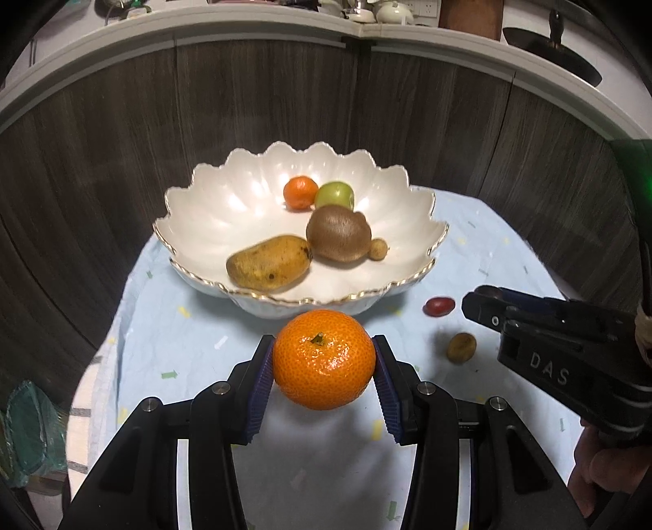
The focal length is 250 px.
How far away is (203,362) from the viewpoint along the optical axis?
0.17 metres

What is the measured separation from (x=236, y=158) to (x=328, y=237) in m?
0.19

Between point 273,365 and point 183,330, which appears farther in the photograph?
point 183,330

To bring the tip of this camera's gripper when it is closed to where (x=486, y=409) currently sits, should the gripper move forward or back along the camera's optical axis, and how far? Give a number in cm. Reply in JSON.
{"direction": "back", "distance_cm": 6.9}

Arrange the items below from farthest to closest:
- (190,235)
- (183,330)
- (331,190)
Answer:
(331,190)
(190,235)
(183,330)

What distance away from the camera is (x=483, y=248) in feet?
0.99

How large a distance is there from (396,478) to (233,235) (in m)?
0.28

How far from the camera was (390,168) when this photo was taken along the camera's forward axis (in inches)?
11.61

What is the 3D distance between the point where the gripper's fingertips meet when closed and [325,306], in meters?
0.03

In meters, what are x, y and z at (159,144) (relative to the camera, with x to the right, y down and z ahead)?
(-0.283, -0.229, 0.320)

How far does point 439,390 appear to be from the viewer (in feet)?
0.24

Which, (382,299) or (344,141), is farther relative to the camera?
(344,141)

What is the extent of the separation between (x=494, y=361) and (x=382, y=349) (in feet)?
0.54

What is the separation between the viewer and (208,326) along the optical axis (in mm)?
194

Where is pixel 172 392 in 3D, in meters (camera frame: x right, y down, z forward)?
(-0.113, 0.087, 0.150)

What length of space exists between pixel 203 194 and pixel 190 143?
0.21m

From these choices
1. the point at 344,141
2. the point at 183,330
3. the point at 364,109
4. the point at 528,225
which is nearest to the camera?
the point at 183,330

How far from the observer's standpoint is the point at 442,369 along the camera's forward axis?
0.18 metres

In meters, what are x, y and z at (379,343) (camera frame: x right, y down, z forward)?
(0.026, 0.030, 0.110)

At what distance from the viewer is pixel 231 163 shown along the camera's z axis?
290mm

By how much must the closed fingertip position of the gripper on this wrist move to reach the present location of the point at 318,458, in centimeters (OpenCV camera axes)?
(-0.3, 8.4, 0.3)

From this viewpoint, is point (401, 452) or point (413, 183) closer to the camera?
point (401, 452)

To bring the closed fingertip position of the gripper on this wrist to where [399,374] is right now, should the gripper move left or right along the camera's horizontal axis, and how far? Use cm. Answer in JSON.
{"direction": "right", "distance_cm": 2.9}

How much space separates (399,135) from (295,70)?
283 mm

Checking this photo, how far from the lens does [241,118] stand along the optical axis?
400 mm

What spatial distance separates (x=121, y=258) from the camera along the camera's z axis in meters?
0.38

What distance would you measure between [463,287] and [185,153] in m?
0.49
